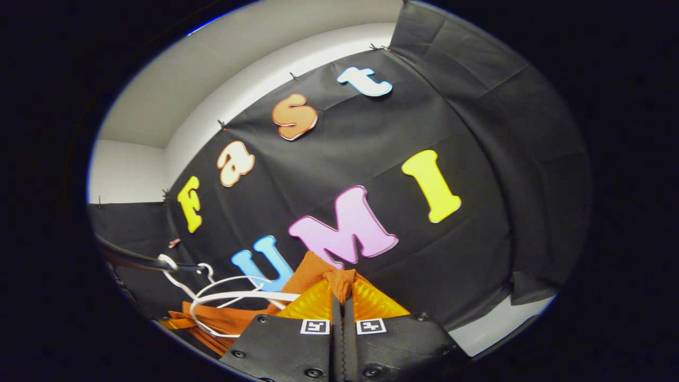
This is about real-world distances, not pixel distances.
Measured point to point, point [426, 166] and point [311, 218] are forty-eight centimetres apart.
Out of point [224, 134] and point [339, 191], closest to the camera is point [339, 191].
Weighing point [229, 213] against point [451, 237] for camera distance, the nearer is point [451, 237].
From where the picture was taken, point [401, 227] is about fifty-seven centimetres away.
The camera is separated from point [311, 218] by sixty centimetres.
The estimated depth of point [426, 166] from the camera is fifty-seven centimetres.
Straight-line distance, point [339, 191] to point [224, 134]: seventy-five centimetres.
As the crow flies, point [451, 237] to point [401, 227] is twenty-two centimetres.
